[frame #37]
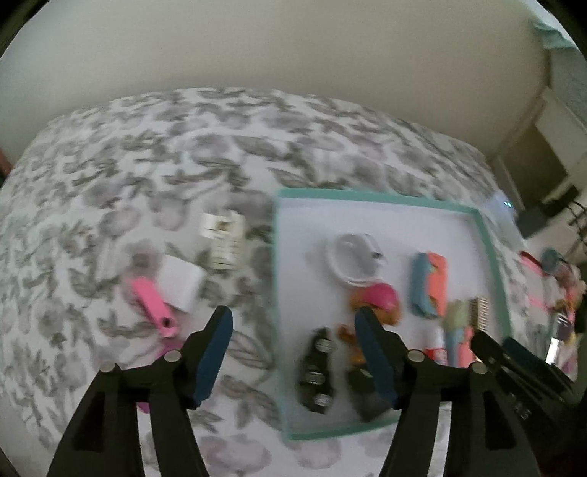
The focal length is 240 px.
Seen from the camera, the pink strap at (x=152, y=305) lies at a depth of 15.6 cm.
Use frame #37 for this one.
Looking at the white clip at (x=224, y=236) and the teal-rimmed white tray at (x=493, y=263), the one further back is the teal-rimmed white tray.
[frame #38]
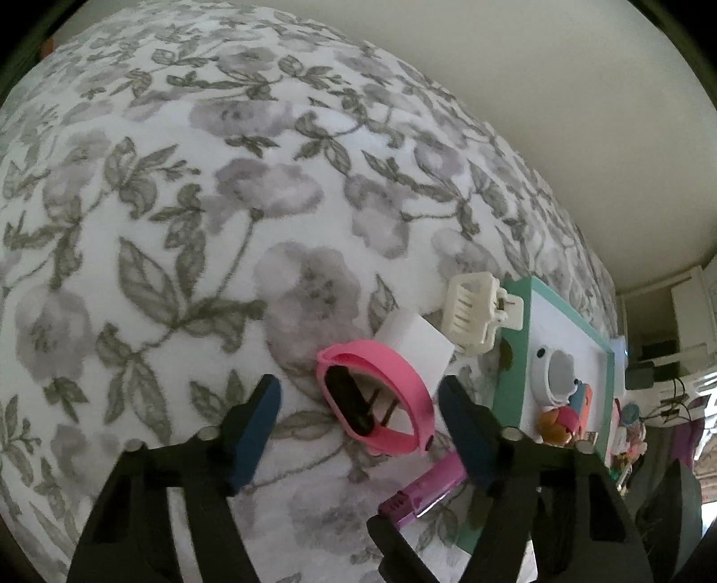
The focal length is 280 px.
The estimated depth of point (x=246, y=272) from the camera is 13.8 cm.
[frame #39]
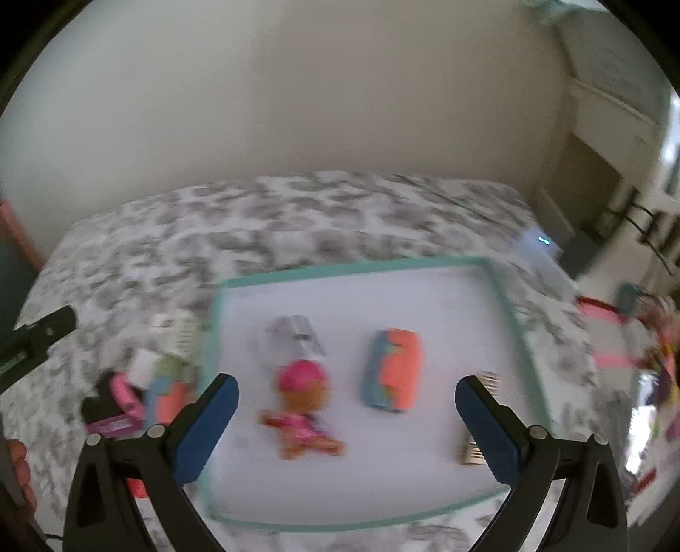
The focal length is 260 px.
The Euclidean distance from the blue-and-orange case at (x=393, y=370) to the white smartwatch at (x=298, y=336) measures 8.4 cm.
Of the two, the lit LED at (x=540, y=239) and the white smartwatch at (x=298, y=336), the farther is the lit LED.
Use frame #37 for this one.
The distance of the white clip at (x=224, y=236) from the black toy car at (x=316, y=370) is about 13.4 cm.
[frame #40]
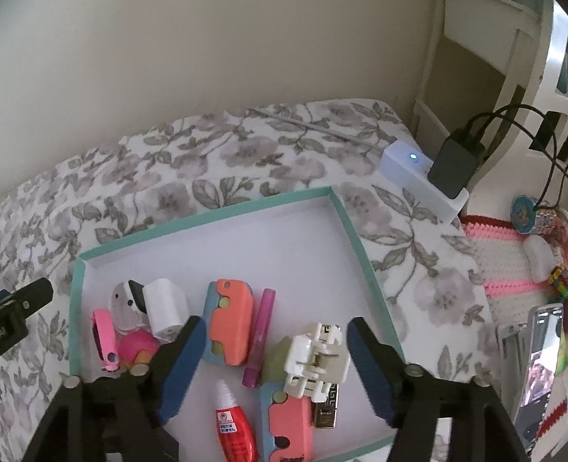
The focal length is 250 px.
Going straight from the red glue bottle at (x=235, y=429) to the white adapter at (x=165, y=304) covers 11.0 cm.
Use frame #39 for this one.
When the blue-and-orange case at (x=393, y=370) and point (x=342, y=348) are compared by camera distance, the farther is point (x=342, y=348).
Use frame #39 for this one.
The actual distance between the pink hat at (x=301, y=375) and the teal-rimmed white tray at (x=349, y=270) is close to 12.2 cm.
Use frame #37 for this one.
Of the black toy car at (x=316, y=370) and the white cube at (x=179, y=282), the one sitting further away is the white cube.
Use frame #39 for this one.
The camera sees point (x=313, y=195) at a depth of 38.9 cm.
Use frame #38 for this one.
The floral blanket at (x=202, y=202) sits 13.4 cm from the camera.
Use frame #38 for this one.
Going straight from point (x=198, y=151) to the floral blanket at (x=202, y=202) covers 4.4 cm.
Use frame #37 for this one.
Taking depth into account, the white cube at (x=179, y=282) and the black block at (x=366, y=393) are 17.7 cm apart.
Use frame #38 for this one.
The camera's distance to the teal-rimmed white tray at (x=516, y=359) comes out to 18.1 cm.
